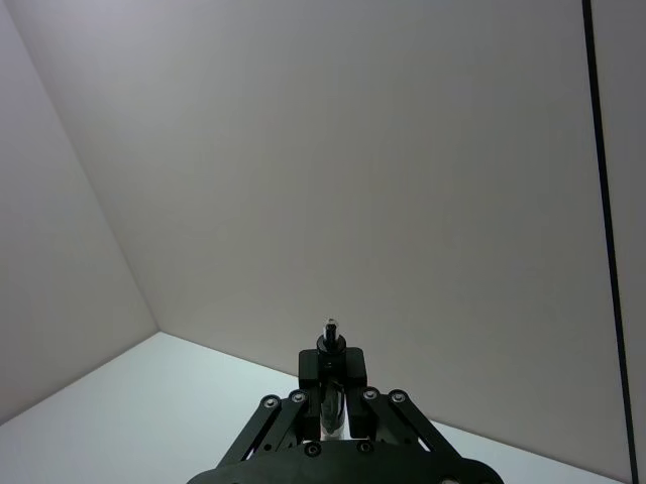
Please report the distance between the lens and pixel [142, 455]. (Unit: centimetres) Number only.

57.9

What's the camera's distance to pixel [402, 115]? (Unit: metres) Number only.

0.335

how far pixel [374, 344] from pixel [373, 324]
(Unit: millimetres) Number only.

33

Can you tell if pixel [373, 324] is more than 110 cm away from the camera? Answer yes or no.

no

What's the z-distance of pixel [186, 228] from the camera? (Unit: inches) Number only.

27.1

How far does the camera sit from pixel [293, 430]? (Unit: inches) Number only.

5.6

